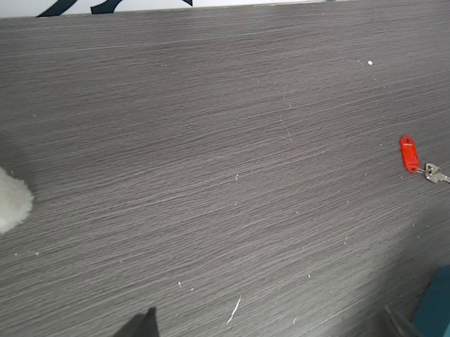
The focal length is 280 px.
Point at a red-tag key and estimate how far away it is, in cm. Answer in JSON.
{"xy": [408, 146], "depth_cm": 38.8}
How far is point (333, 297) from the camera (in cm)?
29.6
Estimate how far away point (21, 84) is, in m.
0.287
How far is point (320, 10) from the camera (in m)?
0.441
